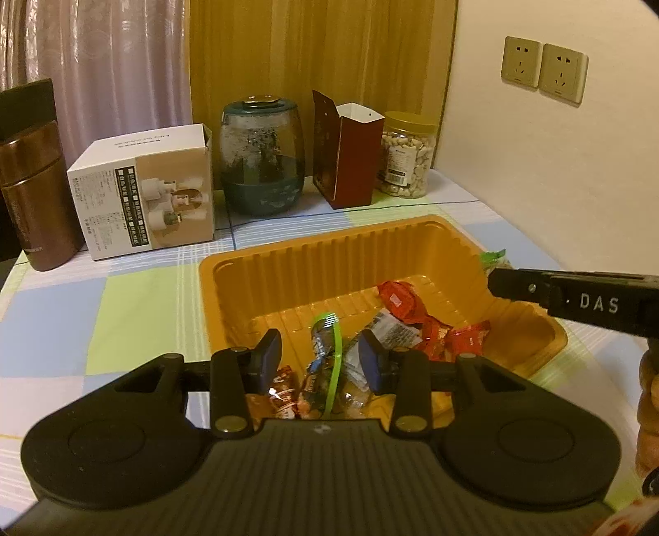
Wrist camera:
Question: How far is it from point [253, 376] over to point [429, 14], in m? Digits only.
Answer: 0.658

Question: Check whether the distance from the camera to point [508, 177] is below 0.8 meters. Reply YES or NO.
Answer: YES

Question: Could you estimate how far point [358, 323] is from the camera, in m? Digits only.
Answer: 0.299

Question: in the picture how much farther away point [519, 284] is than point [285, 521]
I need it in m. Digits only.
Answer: 0.122

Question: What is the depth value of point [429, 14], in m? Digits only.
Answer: 0.430

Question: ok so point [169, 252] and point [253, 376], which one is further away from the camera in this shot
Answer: point [169, 252]

